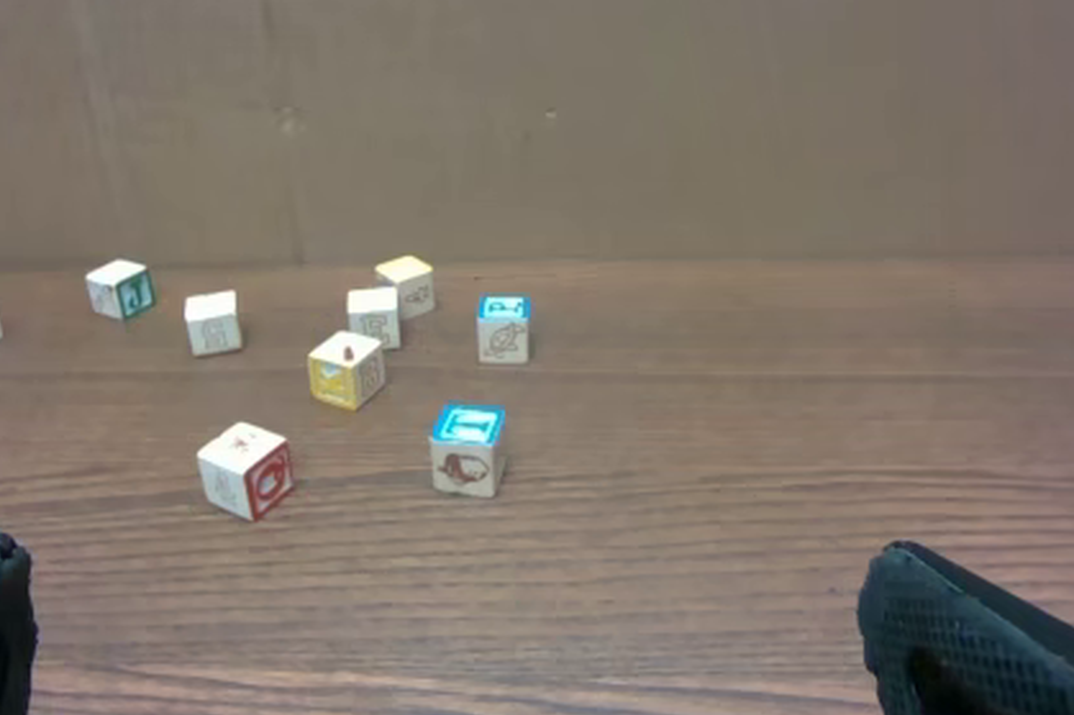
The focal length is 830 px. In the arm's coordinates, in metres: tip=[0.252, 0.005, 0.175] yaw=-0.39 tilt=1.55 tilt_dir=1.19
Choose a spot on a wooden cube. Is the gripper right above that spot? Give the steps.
Wooden cube: pixel (244, 460)
Going straight down, the gripper lands: below the image
Error right in the image ≈ -0.110 m
Error up in the image ≈ 0.234 m
Image right, in the arm's axes = (cos(yaw), sin(yaw)) = (cos(-0.39), sin(-0.39)) = (0.925, -0.380)
Image up, in the arm's axes = (-sin(yaw), cos(yaw)) = (0.380, 0.925)
Move = error right * image right + error up * image up = -0.110 * (0.925, -0.380) + 0.234 * (0.380, 0.925) = (-0.013, 0.258) m
Goal = tip + move = (0.252, 0.005) + (-0.013, 0.258) = (0.239, 0.263) m
Distance to move = sqrt((-0.013)^2 + 0.258^2) = 0.258 m
Lined up (within 0.02 m)? 0.258 >= 0.02, so no
